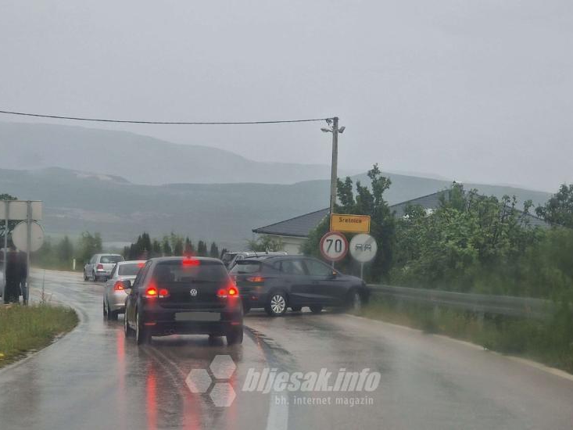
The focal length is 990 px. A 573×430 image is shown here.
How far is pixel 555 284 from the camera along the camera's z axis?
16.0 metres

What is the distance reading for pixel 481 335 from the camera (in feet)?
58.2

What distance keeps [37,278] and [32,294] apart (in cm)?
1925

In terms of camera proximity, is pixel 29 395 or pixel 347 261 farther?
pixel 347 261

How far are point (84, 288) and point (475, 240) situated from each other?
950 inches

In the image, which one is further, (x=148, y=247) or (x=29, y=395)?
(x=148, y=247)

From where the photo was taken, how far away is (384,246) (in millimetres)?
34731

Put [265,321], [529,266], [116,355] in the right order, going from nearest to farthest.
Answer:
[116,355], [529,266], [265,321]

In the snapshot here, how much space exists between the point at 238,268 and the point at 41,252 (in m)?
54.1

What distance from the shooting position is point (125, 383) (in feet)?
37.2

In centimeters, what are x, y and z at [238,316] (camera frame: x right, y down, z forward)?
(-79, 168, 1647)

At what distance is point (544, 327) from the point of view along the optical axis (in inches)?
604

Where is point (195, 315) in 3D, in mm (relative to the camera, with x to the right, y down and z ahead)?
(-1482, 1642, 16245)

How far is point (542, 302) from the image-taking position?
52.3 feet

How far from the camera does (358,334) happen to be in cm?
1924

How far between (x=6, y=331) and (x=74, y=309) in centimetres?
1042

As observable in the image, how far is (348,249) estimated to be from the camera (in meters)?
33.6

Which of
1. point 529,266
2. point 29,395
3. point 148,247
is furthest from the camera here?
point 148,247

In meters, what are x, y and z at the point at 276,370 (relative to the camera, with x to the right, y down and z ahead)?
(-0.13, 1.99, 12.76)

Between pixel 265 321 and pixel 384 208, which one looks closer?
pixel 265 321

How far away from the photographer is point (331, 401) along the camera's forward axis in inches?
398

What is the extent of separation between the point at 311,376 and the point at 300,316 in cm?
1354

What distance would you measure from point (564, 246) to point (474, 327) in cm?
331
